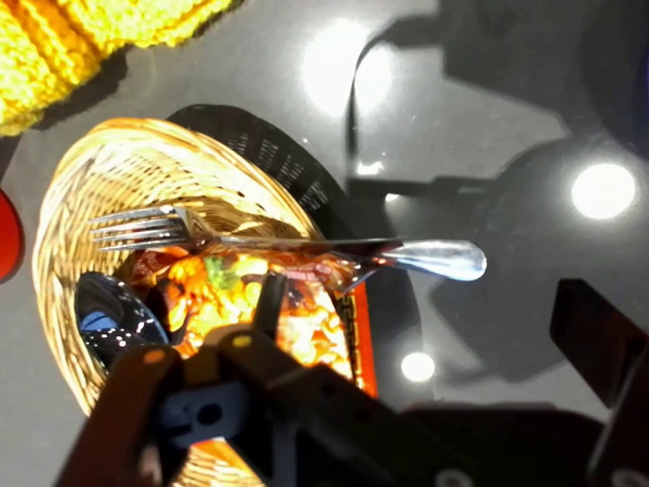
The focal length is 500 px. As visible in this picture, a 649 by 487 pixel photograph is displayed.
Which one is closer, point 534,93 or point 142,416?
point 142,416

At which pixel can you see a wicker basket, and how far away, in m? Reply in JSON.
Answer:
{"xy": [168, 145], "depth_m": 0.240}

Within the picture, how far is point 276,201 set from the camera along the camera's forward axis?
241 millimetres

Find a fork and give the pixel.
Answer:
(439, 259)

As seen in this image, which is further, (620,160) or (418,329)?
(418,329)

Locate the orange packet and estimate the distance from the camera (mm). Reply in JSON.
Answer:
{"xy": [317, 339], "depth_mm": 230}

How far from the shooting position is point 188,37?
0.274m

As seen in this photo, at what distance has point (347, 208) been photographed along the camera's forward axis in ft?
0.954

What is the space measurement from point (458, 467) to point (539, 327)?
0.247 metres

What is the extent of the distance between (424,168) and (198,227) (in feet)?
0.429

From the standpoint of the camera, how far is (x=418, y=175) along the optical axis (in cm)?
27.7

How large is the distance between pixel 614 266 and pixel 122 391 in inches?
10.50

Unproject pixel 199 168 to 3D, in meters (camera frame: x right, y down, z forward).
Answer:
(-0.067, -0.041, 0.268)

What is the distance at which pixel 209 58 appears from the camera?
27.7cm

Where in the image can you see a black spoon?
(119, 315)

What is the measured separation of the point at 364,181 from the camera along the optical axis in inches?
11.17

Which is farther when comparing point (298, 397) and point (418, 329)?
point (418, 329)

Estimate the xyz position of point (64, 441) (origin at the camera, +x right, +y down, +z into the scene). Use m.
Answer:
(-0.208, 0.159, 0.401)

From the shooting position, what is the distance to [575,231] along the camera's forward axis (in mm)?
271

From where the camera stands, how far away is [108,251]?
0.289m

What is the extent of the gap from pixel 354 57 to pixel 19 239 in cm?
25.7
